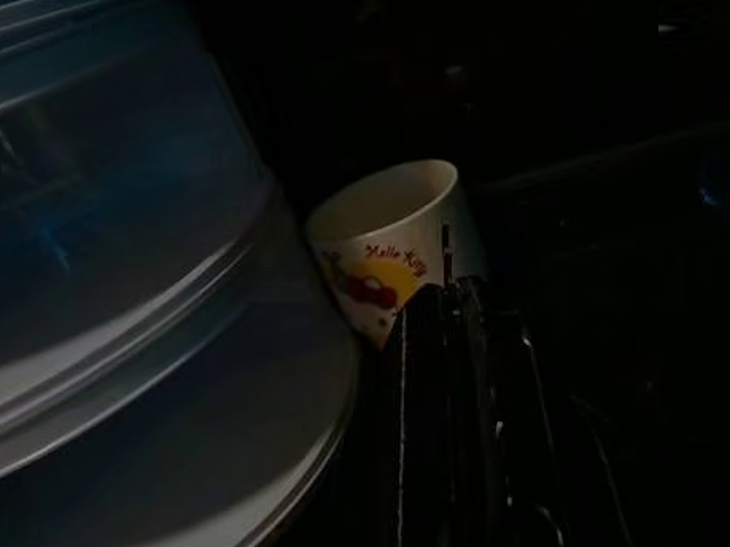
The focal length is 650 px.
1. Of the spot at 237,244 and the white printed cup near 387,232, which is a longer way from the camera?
The white printed cup near 387,232 is the more distant one.
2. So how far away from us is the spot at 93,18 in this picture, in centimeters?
About 23.7 cm.
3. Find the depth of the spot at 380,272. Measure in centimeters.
I'd say 32.4 cm.
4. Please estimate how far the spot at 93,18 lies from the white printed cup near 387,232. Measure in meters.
Roughly 0.153 m in a straight line.
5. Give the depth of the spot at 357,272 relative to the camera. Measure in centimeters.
The depth is 33.0 cm.
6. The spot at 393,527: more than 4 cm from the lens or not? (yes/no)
Yes
